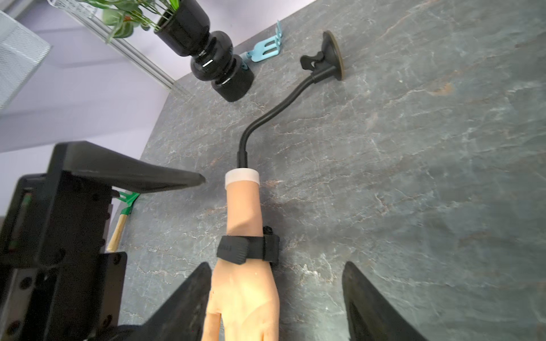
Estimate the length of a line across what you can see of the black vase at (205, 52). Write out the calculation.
Actual size ≈ 9.4 cm
Edge pixels: (190, 66), (226, 34)
Apparent size = √((226 - 190)² + (66 - 34)²) = 48 px
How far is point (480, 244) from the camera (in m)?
0.157
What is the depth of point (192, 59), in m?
0.389
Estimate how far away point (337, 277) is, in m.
0.203
